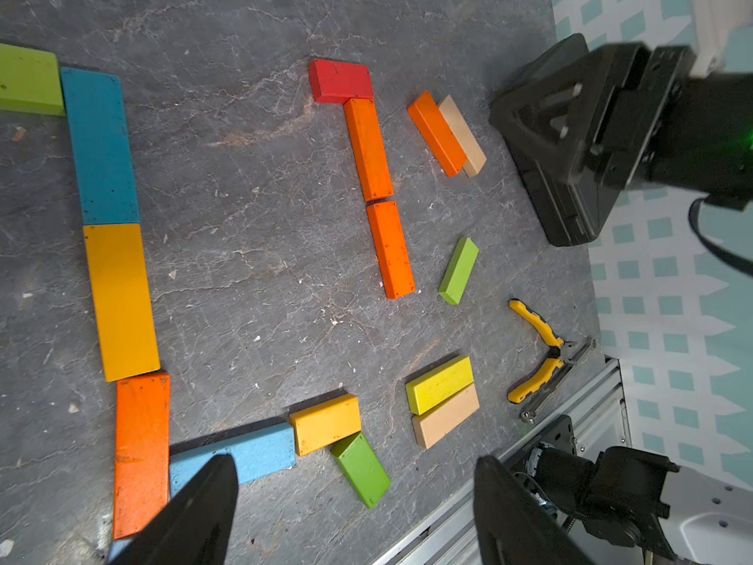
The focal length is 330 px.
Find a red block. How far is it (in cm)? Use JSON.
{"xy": [340, 81], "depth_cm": 30.7}
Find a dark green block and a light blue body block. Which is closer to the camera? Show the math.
Dark green block: pixel (353, 453), depth ≈ 28.8 cm
Light blue body block: pixel (92, 89), depth ≈ 20.5 cm
Compare the depths: 20.5 < 28.8
Answer: light blue body block
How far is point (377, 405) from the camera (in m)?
0.323
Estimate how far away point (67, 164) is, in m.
0.207
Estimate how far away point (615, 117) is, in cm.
19.2
